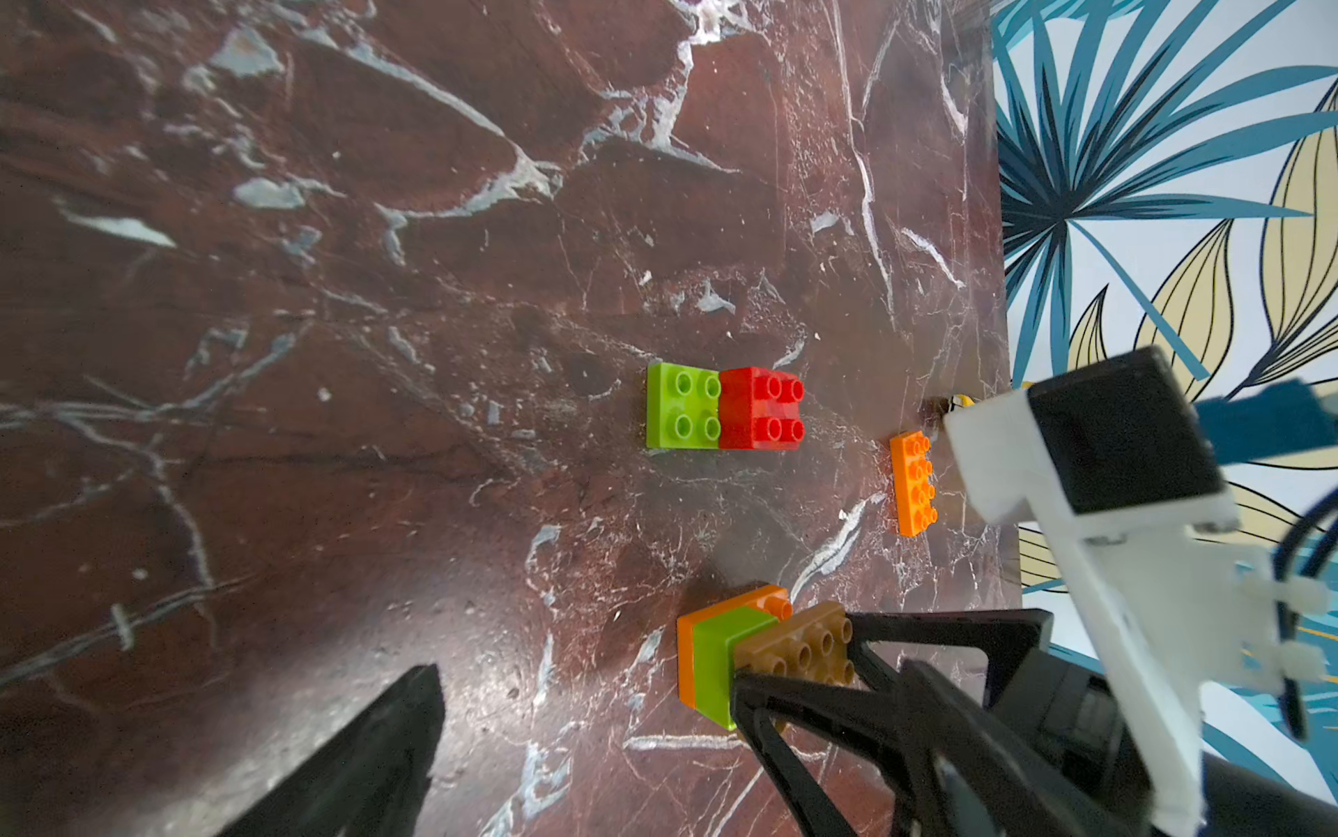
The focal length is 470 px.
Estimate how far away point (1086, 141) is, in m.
0.503
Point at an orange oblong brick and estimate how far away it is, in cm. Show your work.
Position in the image: (913, 469)
Opposite edges: (908, 432), (919, 533)
Size in pixels = sqrt((919 - 908)^2 + (533 - 432)^2) = 102 px
Real size: about 6.6 cm
Distance from the camera = focal length * real size / size in pixels = 470 * 6.6 / 102 = 30.4 cm
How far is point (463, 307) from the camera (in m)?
0.146
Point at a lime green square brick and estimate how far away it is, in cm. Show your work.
Position in the image: (680, 388)
Opposite edges: (683, 447), (684, 366)
Size in pixels = sqrt((684 - 683)^2 + (447 - 366)^2) = 81 px
Real size: about 3.0 cm
Distance from the camera = focal length * real size / size in pixels = 470 * 3.0 / 81 = 17.4 cm
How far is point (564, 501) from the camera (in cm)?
16.5
